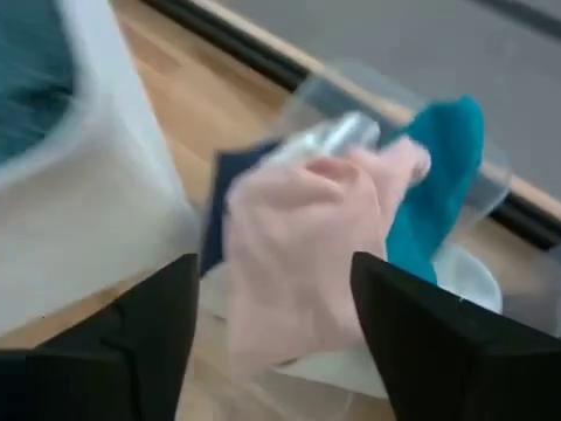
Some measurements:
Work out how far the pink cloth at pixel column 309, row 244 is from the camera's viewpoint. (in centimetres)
17.6 centimetres
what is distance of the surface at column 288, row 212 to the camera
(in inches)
7.1 inches
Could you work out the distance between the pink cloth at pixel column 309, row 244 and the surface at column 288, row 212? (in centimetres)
1.8 centimetres
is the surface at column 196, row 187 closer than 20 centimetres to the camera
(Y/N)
N
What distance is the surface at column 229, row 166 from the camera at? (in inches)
8.7 inches
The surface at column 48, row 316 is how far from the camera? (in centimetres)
29.9 centimetres
